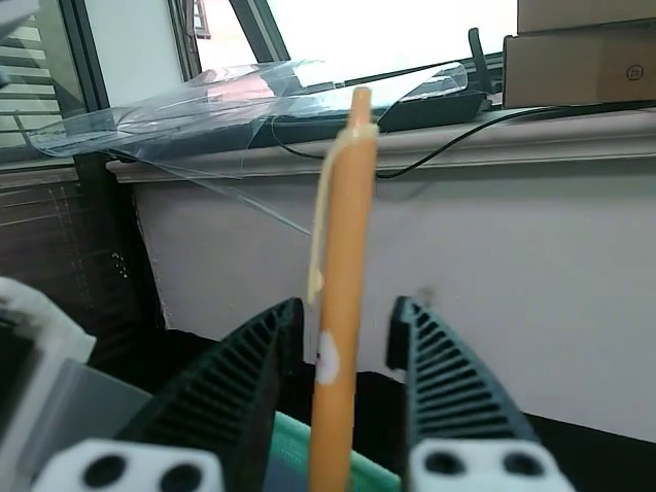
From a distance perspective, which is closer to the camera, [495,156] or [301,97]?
[495,156]

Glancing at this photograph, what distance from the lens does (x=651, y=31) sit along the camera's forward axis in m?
0.296

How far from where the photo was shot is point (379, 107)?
0.417m

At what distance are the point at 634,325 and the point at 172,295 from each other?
51.5cm

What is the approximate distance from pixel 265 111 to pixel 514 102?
0.261 m

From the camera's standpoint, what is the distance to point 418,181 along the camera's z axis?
40.4 cm

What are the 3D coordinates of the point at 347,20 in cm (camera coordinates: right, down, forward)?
(3.3, -38.2, 78.8)

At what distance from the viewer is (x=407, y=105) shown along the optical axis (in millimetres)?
409

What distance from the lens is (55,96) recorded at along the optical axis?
0.552 metres

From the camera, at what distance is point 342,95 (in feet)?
1.706

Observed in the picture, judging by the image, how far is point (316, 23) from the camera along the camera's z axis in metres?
0.812

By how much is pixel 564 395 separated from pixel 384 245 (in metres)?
0.202

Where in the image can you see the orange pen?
(344, 235)

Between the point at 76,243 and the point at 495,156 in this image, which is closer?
the point at 495,156

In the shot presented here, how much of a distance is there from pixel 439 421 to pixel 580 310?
1.126 ft

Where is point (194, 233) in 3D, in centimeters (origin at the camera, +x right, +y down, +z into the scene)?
(-16.1, -1.6, 56.2)

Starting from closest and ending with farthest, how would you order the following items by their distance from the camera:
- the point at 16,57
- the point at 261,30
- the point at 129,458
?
the point at 129,458 < the point at 16,57 < the point at 261,30

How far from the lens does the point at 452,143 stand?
354 mm
